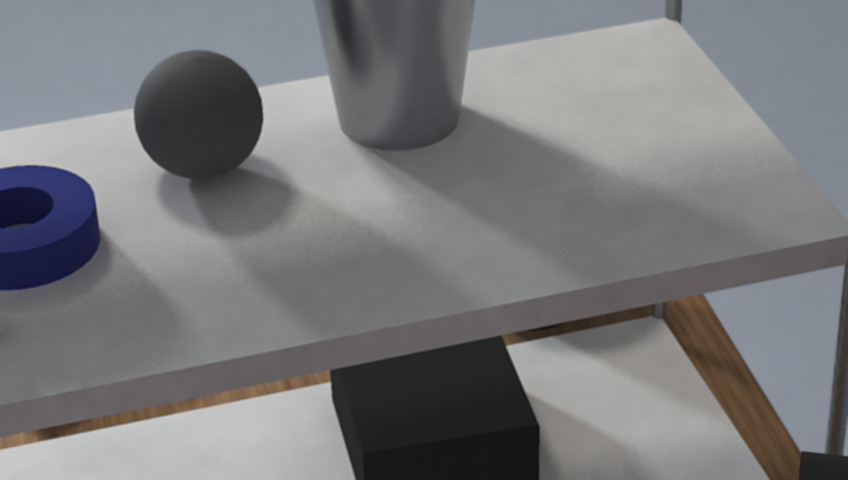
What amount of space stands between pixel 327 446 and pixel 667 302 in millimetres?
211

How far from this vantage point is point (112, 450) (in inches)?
40.95

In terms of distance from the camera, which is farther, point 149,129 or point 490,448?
point 490,448

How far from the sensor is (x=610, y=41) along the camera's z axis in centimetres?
99.8

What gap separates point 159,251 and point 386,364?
19.9 centimetres

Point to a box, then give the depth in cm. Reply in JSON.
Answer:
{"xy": [438, 416], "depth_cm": 99.0}

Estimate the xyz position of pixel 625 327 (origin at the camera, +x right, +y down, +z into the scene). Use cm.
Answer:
(11.0, 4.8, 111.4)

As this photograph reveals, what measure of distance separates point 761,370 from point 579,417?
1139 mm

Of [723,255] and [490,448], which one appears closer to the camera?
[723,255]

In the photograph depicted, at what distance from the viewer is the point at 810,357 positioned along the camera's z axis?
7.124 feet

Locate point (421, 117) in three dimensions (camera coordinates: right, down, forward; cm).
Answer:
(-0.1, -5.5, 91.0)

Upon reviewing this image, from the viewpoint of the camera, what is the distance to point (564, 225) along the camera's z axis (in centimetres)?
86.7

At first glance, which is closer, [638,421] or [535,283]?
[535,283]

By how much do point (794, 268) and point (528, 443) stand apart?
0.621 ft

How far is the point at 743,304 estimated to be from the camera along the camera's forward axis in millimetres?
2253

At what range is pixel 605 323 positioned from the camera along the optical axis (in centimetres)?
114.2

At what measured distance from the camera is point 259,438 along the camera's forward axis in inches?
41.13

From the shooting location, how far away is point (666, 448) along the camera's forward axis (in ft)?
3.376
